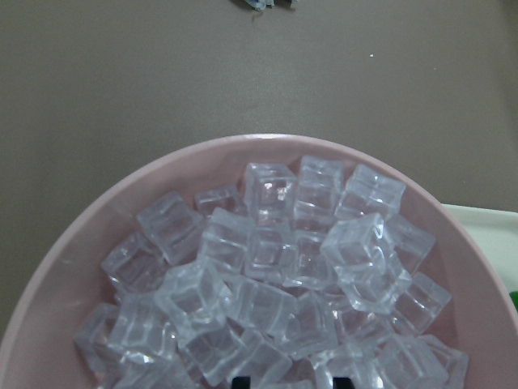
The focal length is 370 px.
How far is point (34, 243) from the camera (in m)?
0.229
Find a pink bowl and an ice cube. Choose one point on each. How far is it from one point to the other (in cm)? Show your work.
Pink bowl: at (477, 324), depth ≈ 17.4 cm
Ice cube: at (171, 224), depth ≈ 17.2 cm
Offset in the image plane ≈ 14.9 cm
Depth offset = 17.4 - 17.2 = 0.2 cm
Distance = sqrt(offset in the image plane^2 + depth offset^2) = sqrt(14.9^2 + 0.2^2) = 14.9 cm
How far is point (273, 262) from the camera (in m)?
0.173
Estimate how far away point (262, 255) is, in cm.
17.1
